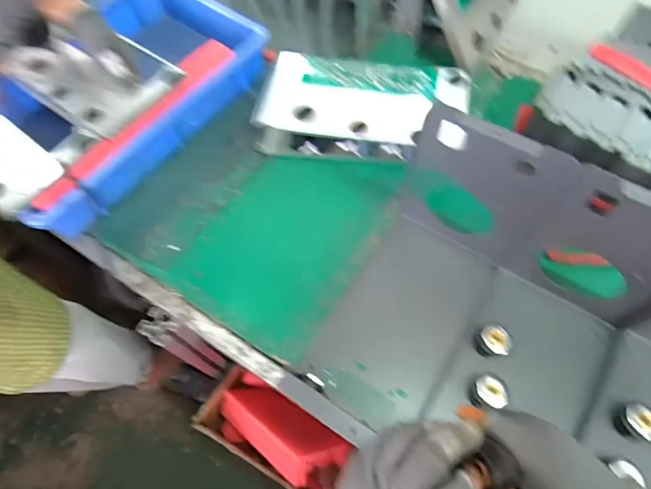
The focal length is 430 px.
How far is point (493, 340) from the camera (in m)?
0.49
